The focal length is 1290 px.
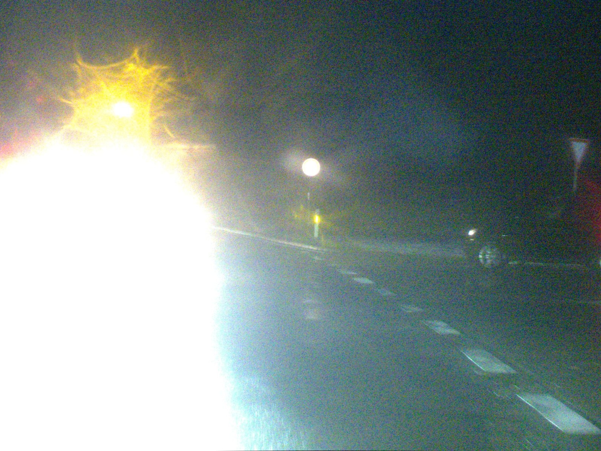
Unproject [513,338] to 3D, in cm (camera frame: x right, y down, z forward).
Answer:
(235, 124, 1416)

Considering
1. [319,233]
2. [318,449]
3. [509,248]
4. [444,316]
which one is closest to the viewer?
[318,449]

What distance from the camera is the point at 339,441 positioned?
8228 millimetres

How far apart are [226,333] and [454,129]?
204 feet

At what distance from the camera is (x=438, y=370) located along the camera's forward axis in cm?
1156

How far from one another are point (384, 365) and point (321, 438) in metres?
3.53

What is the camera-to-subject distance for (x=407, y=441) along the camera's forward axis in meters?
8.24

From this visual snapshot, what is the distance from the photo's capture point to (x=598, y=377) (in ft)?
36.8

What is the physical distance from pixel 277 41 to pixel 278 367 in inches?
1755

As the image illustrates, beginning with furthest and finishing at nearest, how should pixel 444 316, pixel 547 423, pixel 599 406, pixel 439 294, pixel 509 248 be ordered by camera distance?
pixel 509 248
pixel 439 294
pixel 444 316
pixel 599 406
pixel 547 423

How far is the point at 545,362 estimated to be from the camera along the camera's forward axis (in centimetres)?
1213

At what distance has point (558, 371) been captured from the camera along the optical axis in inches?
454

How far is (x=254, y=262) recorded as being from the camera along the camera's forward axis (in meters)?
44.9

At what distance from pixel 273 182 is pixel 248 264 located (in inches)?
117

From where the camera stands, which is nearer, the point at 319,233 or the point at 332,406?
the point at 332,406

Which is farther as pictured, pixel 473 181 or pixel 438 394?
pixel 473 181

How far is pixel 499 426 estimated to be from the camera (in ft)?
29.2

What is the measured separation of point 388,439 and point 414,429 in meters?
0.29

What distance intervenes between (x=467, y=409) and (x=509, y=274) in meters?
18.2

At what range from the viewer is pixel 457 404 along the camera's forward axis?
964 centimetres

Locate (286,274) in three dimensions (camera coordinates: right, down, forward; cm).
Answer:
(-48, 171, 4496)

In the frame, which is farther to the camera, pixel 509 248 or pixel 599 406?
pixel 509 248

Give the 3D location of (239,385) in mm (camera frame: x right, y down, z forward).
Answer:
(-512, 1338, 10850)
